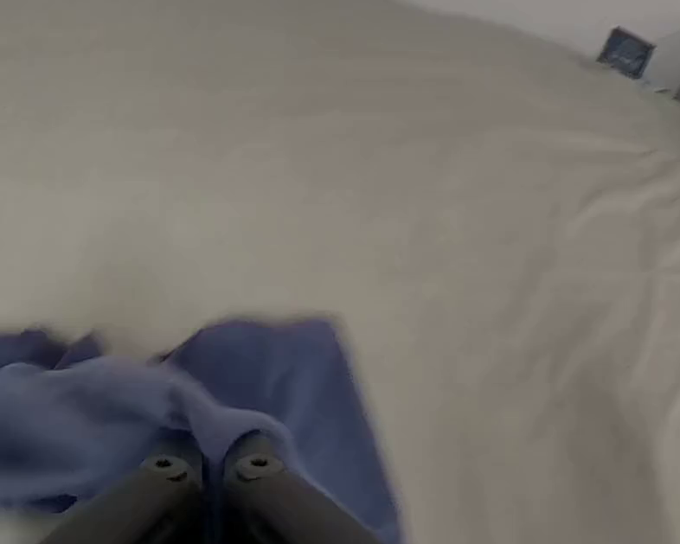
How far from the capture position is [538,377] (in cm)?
41.9

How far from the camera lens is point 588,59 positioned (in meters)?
1.10

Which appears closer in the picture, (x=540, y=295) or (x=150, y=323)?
(x=150, y=323)

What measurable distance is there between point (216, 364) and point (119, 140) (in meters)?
0.24

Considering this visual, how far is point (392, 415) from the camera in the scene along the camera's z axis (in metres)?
0.35

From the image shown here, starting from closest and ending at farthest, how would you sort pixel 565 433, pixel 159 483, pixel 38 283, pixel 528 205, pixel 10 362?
pixel 159 483 → pixel 10 362 → pixel 38 283 → pixel 565 433 → pixel 528 205

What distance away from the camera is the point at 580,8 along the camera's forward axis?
103.0cm

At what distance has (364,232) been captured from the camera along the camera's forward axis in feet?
1.47

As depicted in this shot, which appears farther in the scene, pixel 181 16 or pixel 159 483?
pixel 181 16

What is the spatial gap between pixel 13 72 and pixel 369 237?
0.42 meters

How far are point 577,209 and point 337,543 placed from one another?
2.059 ft

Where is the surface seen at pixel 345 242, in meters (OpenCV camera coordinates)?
(0.005, -0.025, 0.433)

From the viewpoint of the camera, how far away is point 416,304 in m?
0.42

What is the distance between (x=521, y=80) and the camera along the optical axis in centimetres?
82.4

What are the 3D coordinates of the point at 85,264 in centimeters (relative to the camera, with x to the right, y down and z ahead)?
(-18.7, -0.3, 32.8)

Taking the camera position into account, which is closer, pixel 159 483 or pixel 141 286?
pixel 159 483

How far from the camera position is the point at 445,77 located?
71.7 cm

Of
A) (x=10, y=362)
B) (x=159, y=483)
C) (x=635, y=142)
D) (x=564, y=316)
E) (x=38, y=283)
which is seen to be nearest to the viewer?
(x=159, y=483)

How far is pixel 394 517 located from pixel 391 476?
0.03 meters

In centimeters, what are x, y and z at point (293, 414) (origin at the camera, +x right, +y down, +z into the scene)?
(-2.7, 9.4, 31.4)

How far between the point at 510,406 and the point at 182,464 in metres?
0.35

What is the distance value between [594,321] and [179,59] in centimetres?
56.1

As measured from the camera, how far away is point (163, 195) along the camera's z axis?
0.39 meters
